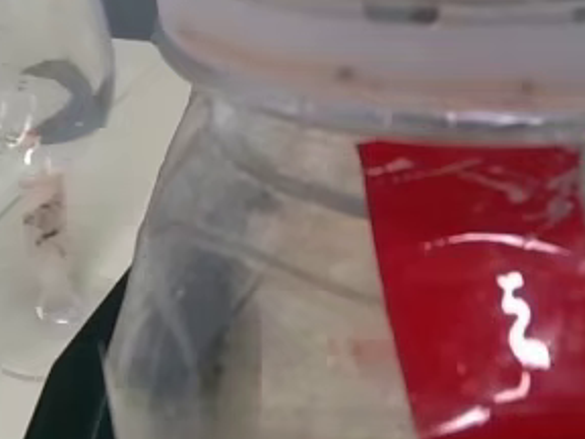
Quick one: the point at (92,433) nearer the lens than the point at (82,66)?

yes

Depth of the point at (13,155) from the viewer? A rough figure will do.

30 cm

how far away is the point at (70,273) from the camera in this shot
A rough figure will do.

38 cm

What's the distance to the point at (80,431) from the camera position? A rough figure will do.

7 cm

Looking at this photo, what's the depth of the point at (35,33)? A rough figure will do.

27 cm

Now find how far the point at (70,273) is from the point at (35,33). A rough figure will do.

14 cm

